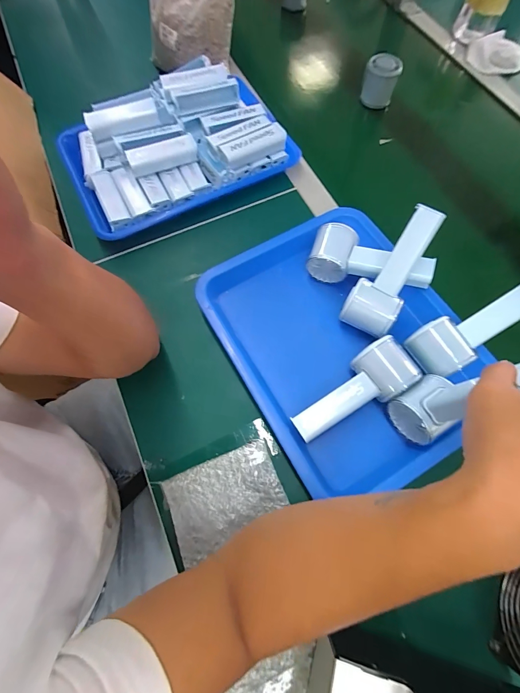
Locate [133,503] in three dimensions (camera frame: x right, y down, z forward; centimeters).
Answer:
(-18.7, 23.2, 47.8)

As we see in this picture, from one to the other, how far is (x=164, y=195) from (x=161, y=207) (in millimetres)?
19

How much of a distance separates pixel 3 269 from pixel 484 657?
1.576 ft

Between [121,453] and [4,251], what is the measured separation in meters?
0.431

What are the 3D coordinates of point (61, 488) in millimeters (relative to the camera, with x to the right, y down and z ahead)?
(-195, 140, 318)

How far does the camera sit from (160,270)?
1.540 ft

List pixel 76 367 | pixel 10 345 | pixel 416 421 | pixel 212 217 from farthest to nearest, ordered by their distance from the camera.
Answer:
pixel 212 217, pixel 416 421, pixel 76 367, pixel 10 345

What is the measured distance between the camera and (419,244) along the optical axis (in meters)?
0.366

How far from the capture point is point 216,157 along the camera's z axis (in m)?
0.493

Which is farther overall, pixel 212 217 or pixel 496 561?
pixel 212 217

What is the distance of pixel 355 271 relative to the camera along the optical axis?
0.414 m

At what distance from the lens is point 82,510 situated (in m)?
0.334

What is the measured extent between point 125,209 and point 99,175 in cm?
7.4

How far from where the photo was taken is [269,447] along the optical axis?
37.3 cm

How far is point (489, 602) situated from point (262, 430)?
278 millimetres

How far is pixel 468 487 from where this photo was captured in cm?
17.5

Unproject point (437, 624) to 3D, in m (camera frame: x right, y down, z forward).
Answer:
(0.171, 0.269, 0.312)

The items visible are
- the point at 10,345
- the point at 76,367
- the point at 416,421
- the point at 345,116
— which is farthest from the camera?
the point at 345,116

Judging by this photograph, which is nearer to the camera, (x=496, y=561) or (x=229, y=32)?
(x=496, y=561)

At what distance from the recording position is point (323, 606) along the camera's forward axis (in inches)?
8.40

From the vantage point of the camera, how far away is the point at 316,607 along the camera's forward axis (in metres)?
0.216

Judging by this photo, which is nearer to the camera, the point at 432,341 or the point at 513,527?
the point at 513,527

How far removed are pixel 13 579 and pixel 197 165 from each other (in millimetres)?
521
